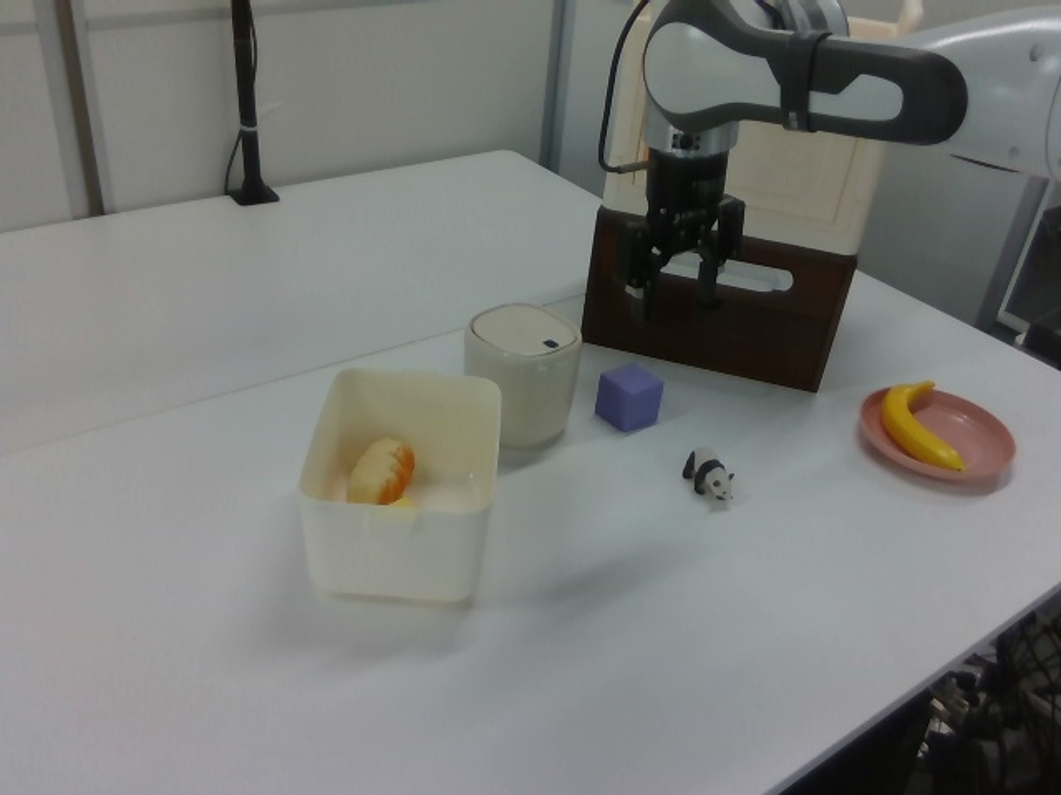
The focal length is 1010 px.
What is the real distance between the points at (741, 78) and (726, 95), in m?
0.017
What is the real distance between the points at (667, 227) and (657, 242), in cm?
1.7
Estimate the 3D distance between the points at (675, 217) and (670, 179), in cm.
4.5
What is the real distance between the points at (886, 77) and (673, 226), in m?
0.322
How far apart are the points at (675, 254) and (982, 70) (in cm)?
38.2
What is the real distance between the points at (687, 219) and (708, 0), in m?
0.258
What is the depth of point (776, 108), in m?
0.716
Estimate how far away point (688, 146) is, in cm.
89.6
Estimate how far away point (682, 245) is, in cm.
97.9
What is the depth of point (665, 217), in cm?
95.1
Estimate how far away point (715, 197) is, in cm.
93.7
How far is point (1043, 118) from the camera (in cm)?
62.2
